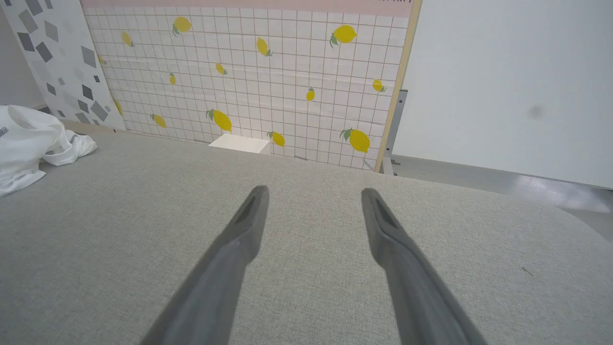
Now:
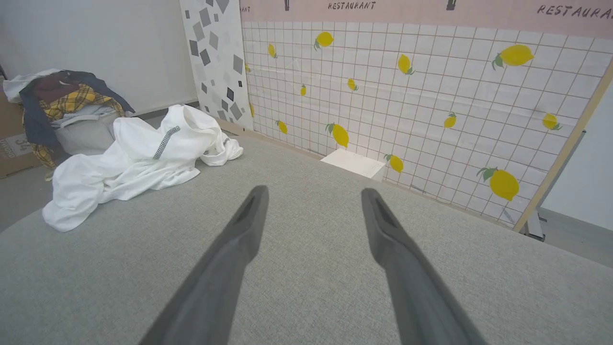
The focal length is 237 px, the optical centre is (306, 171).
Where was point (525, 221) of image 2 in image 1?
[379, 166]
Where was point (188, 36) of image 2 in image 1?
[15, 27]
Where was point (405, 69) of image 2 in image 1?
[264, 51]
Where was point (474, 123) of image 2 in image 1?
[328, 94]
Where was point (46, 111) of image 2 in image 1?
out of view
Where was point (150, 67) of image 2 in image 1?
out of view
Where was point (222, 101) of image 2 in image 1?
[79, 102]
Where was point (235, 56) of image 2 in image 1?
[84, 48]
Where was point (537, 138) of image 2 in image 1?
[372, 100]
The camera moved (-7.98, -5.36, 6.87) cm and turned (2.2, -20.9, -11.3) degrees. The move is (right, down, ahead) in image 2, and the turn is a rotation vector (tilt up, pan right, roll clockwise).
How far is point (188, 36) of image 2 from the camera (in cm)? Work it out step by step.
Match in image 1: (15, 27)
Lens distortion: too large to triangulate
Estimated depth: about 137.8 cm
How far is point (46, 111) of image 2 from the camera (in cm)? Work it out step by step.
Match in image 1: out of view, so can't triangulate
Estimated depth: about 100.2 cm
